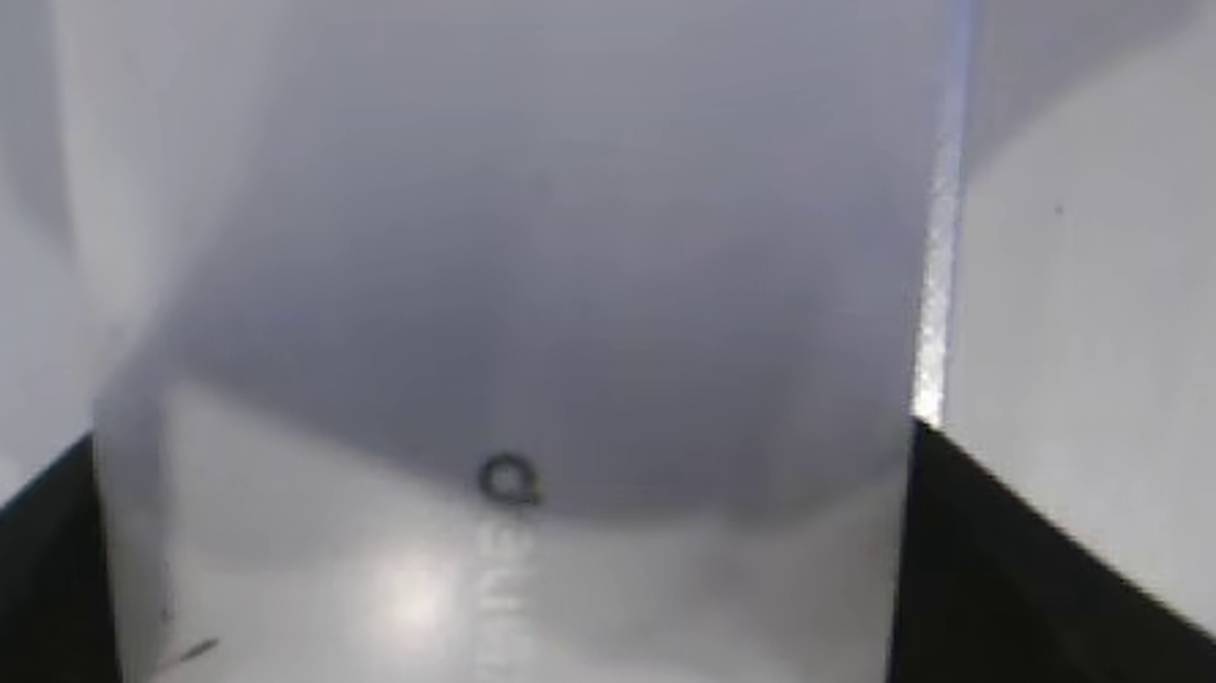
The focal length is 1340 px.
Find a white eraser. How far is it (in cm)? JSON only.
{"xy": [495, 239], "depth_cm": 9.2}
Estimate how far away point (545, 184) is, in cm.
9.1
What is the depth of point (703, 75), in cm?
8.9
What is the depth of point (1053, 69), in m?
0.137
